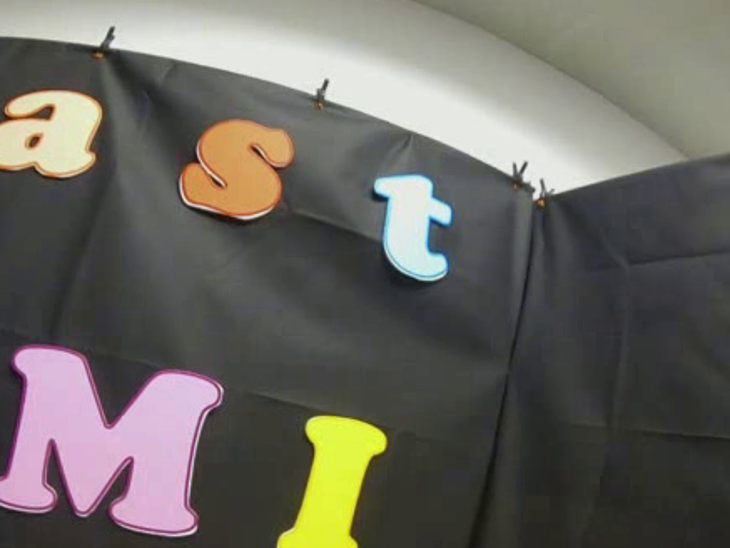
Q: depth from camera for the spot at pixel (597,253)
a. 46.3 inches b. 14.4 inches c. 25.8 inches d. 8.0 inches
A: a
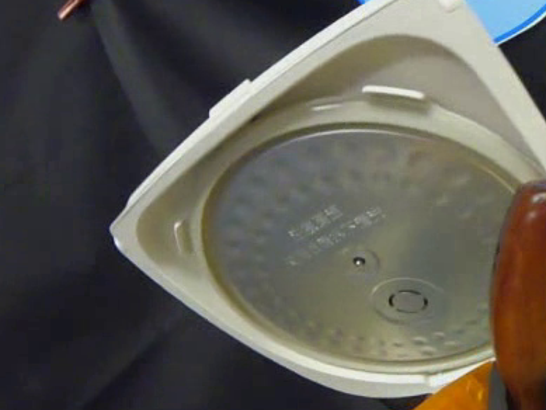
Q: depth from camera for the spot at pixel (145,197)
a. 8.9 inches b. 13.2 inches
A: a
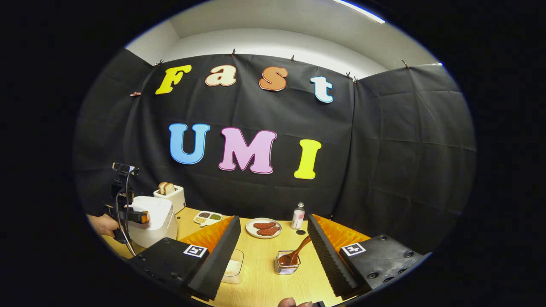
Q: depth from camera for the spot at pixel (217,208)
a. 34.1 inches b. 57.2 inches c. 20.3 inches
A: a
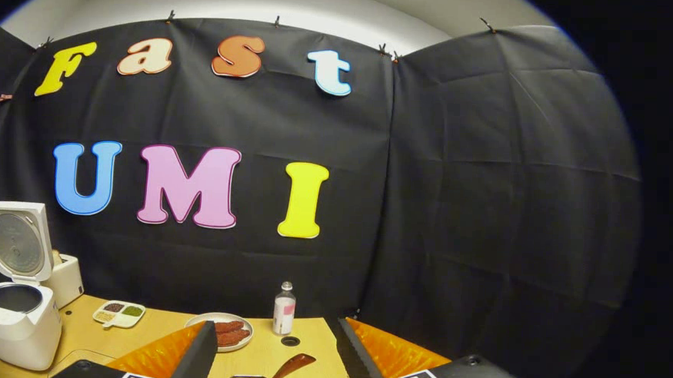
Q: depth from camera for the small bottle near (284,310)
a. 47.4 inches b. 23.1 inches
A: b
